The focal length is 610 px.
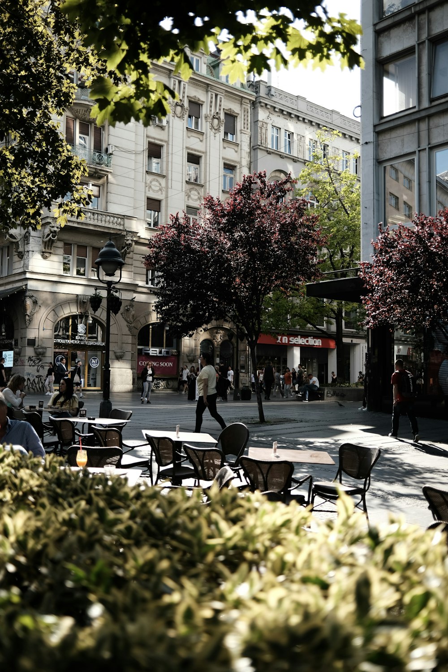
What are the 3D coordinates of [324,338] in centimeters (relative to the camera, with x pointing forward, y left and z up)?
(4684, -778, -19)

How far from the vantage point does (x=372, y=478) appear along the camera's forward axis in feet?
30.7

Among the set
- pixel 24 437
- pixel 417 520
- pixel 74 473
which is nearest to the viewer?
pixel 74 473

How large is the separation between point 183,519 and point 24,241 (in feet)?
102

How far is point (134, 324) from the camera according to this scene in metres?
34.8

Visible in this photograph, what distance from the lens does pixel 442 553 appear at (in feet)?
6.63

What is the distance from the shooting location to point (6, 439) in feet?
18.3

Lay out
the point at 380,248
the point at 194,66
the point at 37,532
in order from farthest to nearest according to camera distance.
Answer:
the point at 194,66 > the point at 380,248 > the point at 37,532

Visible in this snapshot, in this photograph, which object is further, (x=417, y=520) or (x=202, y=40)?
(x=417, y=520)

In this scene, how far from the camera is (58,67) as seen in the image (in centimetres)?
1021

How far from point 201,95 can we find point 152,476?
35699mm

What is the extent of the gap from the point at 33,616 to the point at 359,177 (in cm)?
4465

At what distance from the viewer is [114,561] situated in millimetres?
1974

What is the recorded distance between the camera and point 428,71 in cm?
1847

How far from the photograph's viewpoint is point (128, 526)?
235 centimetres

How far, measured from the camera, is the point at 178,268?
19.0m

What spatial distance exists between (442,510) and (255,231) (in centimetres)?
1258

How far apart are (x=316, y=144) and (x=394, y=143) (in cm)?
2729

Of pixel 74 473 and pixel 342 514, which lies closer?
pixel 342 514

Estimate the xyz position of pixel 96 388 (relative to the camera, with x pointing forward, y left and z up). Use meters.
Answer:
(33.53, 7.08, -2.89)

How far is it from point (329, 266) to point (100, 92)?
94.5ft

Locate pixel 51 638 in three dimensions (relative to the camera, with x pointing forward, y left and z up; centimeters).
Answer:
(148, 42, -74)

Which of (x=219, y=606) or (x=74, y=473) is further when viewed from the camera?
(x=74, y=473)
